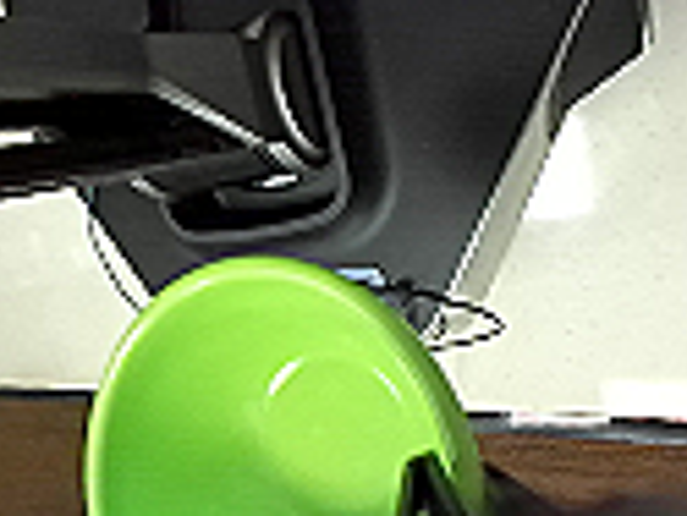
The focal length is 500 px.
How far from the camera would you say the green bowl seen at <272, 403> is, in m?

It's roughly 0.18 metres from the lens.

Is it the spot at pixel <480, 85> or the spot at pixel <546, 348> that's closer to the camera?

Looks like the spot at pixel <480, 85>.

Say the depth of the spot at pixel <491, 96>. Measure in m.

Depth: 0.37 metres.

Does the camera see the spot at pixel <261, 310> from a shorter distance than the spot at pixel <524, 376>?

Yep

